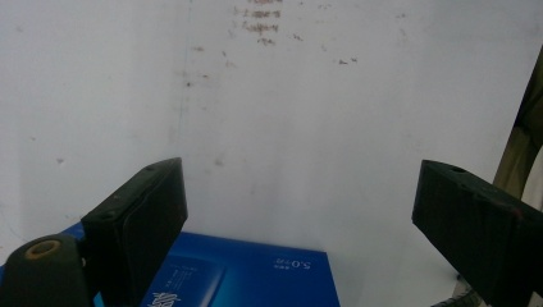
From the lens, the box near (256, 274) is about 231 millimetres away.
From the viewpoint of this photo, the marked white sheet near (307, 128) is 252 millimetres away.
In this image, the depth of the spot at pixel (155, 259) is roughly 75 millimetres.
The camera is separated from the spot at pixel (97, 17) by 240 millimetres.
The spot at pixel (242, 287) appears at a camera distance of 213 millimetres.
